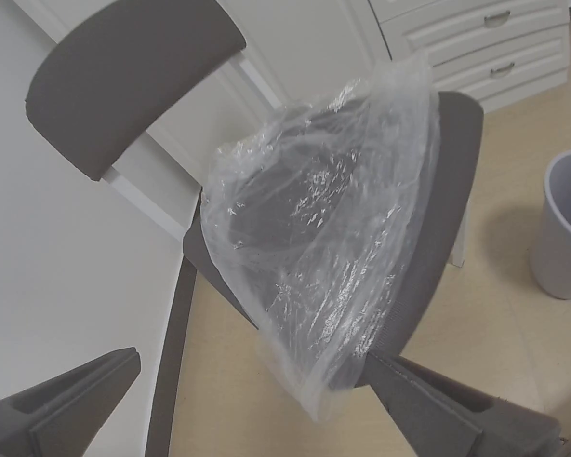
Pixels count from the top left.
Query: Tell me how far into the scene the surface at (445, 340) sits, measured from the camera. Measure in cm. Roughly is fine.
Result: approx. 49 cm
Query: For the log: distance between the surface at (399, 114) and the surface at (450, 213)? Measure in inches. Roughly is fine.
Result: approx. 5 in
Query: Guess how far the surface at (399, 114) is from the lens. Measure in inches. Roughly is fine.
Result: approx. 10 in
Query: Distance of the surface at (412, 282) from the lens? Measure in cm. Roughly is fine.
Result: approx. 19 cm
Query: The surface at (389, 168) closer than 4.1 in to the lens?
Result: nope
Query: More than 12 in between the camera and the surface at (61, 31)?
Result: yep
